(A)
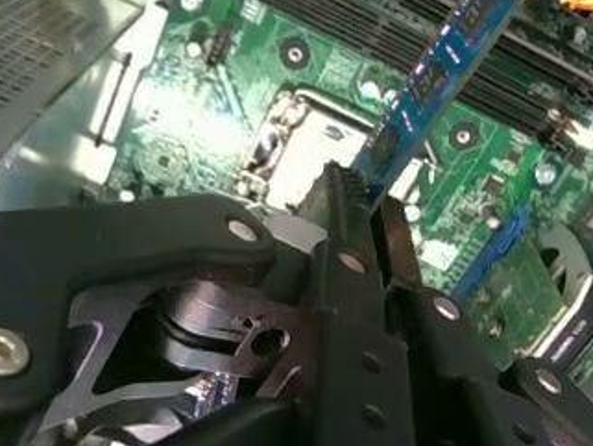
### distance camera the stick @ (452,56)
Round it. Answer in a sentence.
It's about 16 cm away.

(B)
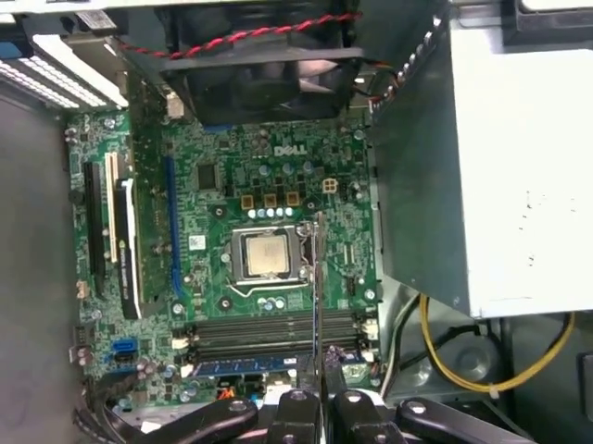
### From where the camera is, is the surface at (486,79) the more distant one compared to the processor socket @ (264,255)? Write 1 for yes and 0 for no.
0

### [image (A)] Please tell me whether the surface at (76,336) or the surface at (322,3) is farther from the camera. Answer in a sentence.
That's the surface at (322,3).

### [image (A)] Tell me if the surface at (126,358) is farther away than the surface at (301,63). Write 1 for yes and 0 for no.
0

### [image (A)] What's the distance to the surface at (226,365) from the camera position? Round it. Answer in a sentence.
That's 11 cm.

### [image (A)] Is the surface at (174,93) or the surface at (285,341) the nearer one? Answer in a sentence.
The surface at (285,341) is closer.

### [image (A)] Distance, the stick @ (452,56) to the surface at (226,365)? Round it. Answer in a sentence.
I'd say 9 cm.

